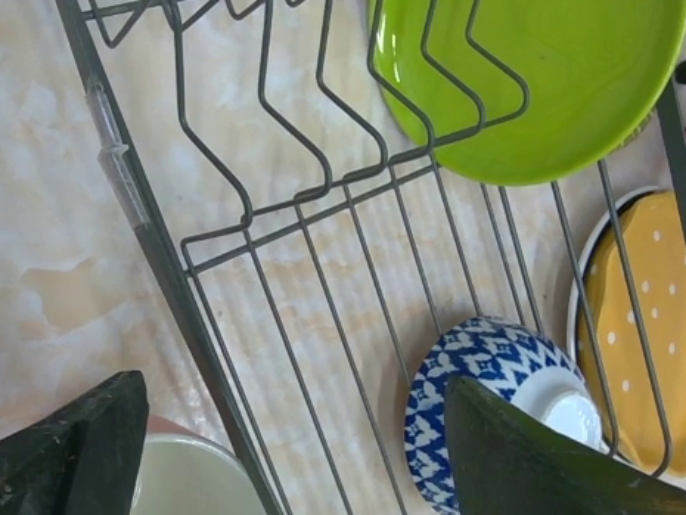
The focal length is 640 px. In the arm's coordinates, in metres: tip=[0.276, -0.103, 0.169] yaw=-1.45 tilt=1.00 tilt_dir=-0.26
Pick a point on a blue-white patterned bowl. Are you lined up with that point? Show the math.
Blue-white patterned bowl: pixel (490, 350)
Spot straight below the gripper: (115, 361)
Error right in the image ≈ 0.177 m
Error up in the image ≈ 0.004 m
Image right, in the arm's axes = (cos(yaw), sin(yaw)) = (cos(-1.45), sin(-1.45)) = (0.121, -0.993)
Image up, in the arm's axes = (-sin(yaw), cos(yaw)) = (0.993, 0.121)
Move = error right * image right + error up * image up = 0.177 * (0.121, -0.993) + 0.004 * (0.993, 0.121) = (0.025, -0.175) m
Target = tip + move = (0.276, -0.103) + (0.025, -0.175) = (0.301, -0.278) m
Distance to move = sqrt(0.025^2 + (-0.175)^2) = 0.177 m
Lined up (within 0.02 m)? 0.177 >= 0.02, so no
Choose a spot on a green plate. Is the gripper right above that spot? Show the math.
Green plate: pixel (581, 18)
Spot straight below the gripper: (115, 361)
Error right in the image ≈ 0.166 m
Error up in the image ≈ 0.147 m
Image right, in the arm's axes = (cos(yaw), sin(yaw)) = (cos(-1.45), sin(-1.45)) = (0.121, -0.993)
Image up, in the arm's axes = (-sin(yaw), cos(yaw)) = (0.993, 0.121)
Move = error right * image right + error up * image up = 0.166 * (0.121, -0.993) + 0.147 * (0.993, 0.121) = (0.166, -0.147) m
Target = tip + move = (0.276, -0.103) + (0.166, -0.147) = (0.442, -0.250) m
Distance to move = sqrt(0.166^2 + (-0.147)^2) = 0.222 m
Lined up (within 0.02 m)? 0.222 >= 0.02, so no
